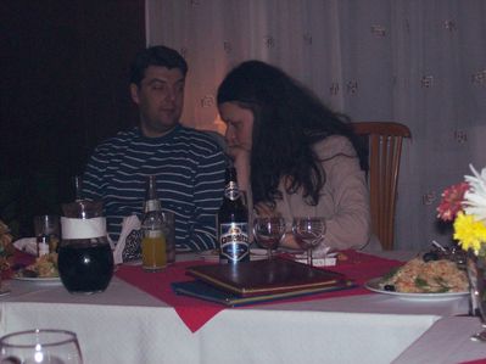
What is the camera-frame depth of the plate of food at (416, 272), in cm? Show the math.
Opposite edges: (365, 283), (468, 283)
Real size parallel to the image plane ~ 21.6 cm
Size in pixels = 468 - 365 = 103 px
Focal length ~ 980 px
Depth = focal length * real size / size in pixels = 980 * 21.6 / 103 = 205.5 cm
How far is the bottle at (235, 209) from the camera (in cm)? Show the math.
Opposite edges: (230, 167), (235, 263)
Real size parallel to the image plane ~ 22.4 cm
Size in pixels = sqrt((235 - 230)**2 + (263 - 167)**2) = 96 px
Depth = focal length * real size / size in pixels = 980 * 22.4 / 96 = 228.7 cm
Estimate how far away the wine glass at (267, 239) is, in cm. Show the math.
Opposite edges: (268, 216), (268, 258)
Real size parallel to the image plane ~ 9.9 cm
Size in pixels = 258 - 216 = 42 px
Depth = focal length * real size / size in pixels = 980 * 9.9 / 42 = 231.0 cm
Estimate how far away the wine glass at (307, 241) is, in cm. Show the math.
Opposite edges: (310, 217), (310, 265)
Real size parallel to the image plane ~ 11.3 cm
Size in pixels = 265 - 217 = 48 px
Depth = focal length * real size / size in pixels = 980 * 11.3 / 48 = 230.7 cm
